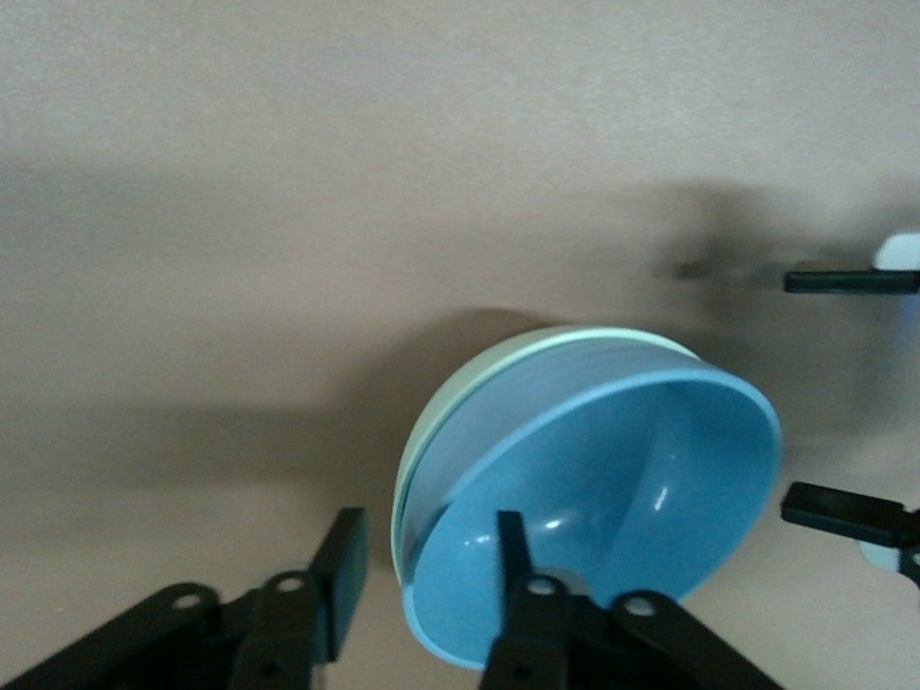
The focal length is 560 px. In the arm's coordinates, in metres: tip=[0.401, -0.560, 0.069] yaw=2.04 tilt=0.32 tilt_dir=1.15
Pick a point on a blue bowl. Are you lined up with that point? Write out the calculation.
Blue bowl: pixel (634, 453)
Where the gripper would land: (404, 448)
Offset right in the picture ≈ 0.093 m
Offset up in the picture ≈ -0.003 m
Picture right, in the arm's axes = (cos(yaw), sin(yaw)) = (cos(2.04), sin(2.04)) = (-0.452, 0.892)
Picture up, in the arm's axes = (-sin(yaw), cos(yaw)) = (-0.892, -0.452)
Move = offset right × picture right + offset up × picture up = 0.093 × (-0.452, 0.892) + (-0.003) × (-0.892, -0.452) = (-0.039, 0.084) m
Target = tip + move = (0.401, -0.560) + (-0.039, 0.084) = (0.362, -0.476) m
Distance to move = √((-0.039)² + 0.084²) = 0.093 m
Lined up (within 0.02 m)? 0.093 ≥ 0.02, so no
